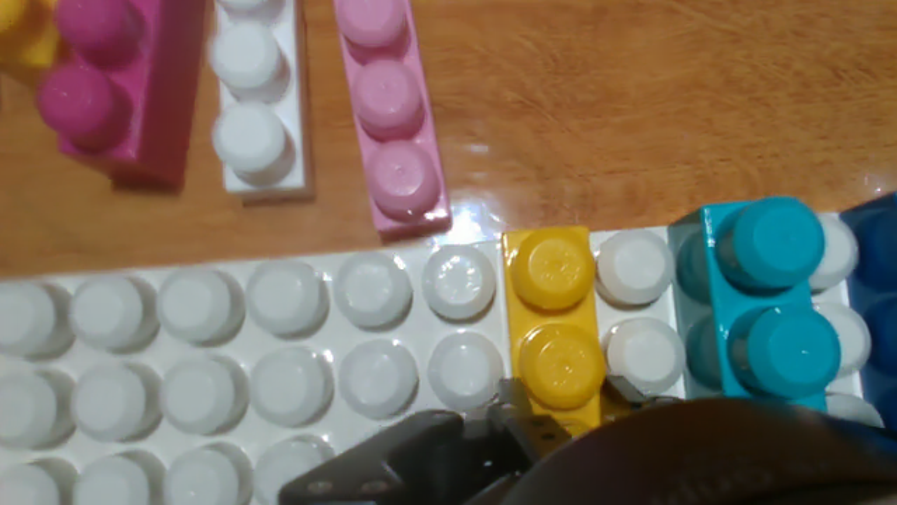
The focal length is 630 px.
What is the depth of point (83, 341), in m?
0.228
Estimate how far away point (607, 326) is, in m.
0.232
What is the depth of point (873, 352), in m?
0.218
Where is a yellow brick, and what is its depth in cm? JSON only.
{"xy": [550, 261], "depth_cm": 20.9}
